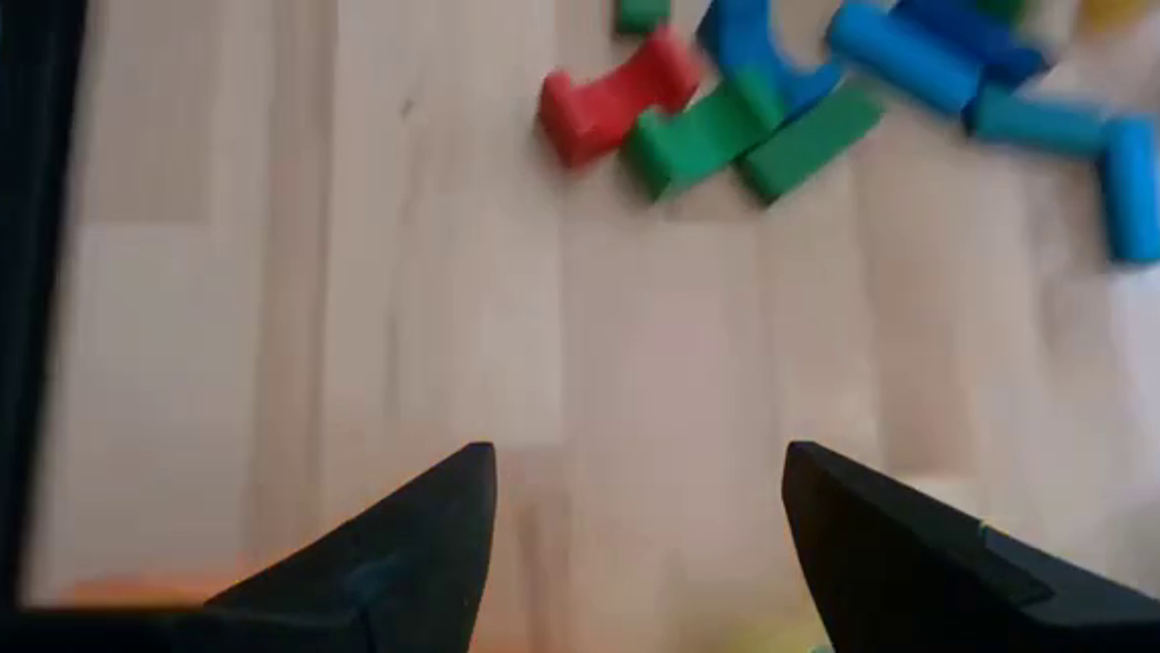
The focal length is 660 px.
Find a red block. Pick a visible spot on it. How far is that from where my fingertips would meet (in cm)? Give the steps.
Where the fingertips would meet: at (650, 473), depth: about 10.9 cm
Red block: at (593, 111), depth: about 26.1 cm
Ahead = object depth - fingertip depth = 26.1 - 10.9 = 15.2 cm
Right of the fingertips: about -0.8 cm
Down from the fingertips: about -11.8 cm
Distance = sqrt(ahead^2 + right^2 + down^2) = sqrt(15.2^2 + (-0.8)^2 + (-11.8)^2) = 19.3 cm
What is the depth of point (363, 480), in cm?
25.0
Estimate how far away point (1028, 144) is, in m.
0.324
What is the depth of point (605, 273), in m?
0.281
